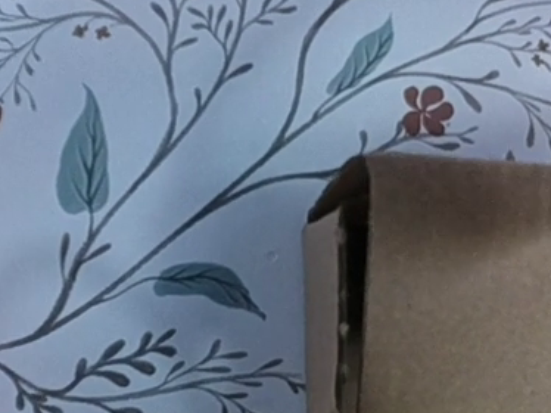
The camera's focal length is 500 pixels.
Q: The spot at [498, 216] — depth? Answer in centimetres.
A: 6.9 centimetres
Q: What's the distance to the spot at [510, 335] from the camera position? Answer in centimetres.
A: 7.2 centimetres
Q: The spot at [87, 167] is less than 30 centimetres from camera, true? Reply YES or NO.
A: YES
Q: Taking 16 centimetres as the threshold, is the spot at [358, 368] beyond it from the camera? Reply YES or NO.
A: NO
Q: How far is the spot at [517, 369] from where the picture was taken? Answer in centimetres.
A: 7.4 centimetres
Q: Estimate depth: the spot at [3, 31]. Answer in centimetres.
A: 12.2 centimetres
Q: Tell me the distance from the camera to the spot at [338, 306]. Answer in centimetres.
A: 6.9 centimetres
